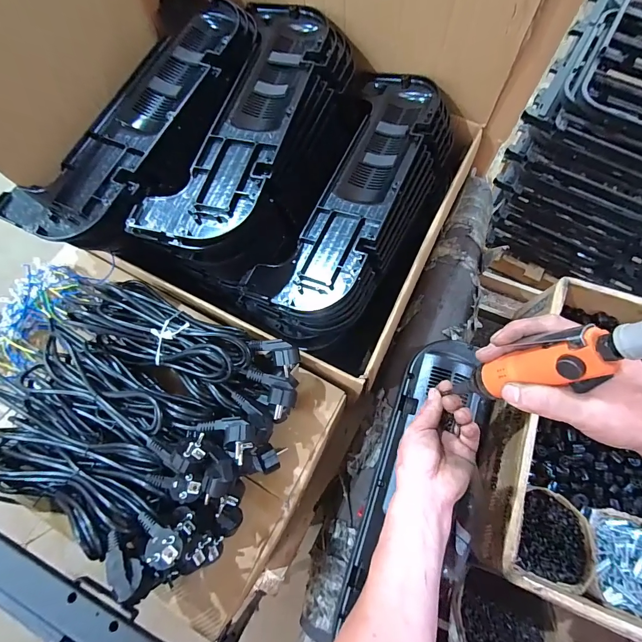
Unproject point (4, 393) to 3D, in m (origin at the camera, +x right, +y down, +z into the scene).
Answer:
(-0.454, 0.105, 0.517)

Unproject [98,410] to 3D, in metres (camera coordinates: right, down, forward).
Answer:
(-0.291, 0.118, 0.466)

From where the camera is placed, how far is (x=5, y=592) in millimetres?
346

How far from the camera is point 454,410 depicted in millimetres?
415

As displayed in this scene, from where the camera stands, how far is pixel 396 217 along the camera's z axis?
0.546 meters

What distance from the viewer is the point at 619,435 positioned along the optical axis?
264 millimetres

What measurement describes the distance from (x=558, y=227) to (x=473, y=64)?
109.2cm

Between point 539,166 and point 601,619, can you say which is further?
point 539,166

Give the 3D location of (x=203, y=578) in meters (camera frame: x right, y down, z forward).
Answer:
(-0.148, 0.327, 0.440)

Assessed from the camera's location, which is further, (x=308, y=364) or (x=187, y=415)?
(x=308, y=364)

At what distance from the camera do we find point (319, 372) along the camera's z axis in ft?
1.670

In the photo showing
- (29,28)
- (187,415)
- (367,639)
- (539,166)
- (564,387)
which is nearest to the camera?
(564,387)

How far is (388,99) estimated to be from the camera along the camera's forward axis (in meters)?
0.634

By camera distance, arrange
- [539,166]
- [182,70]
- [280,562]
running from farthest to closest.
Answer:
[539,166], [280,562], [182,70]

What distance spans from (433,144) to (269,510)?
2.036 ft

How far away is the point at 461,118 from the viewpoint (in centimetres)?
65.7

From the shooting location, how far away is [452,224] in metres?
0.678

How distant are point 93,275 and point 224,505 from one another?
0.437 meters

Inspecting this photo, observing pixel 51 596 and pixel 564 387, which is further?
pixel 51 596

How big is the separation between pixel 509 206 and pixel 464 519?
1198mm

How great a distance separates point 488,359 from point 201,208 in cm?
41.2

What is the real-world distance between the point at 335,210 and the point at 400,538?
446 millimetres

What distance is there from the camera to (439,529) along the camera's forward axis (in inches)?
14.51
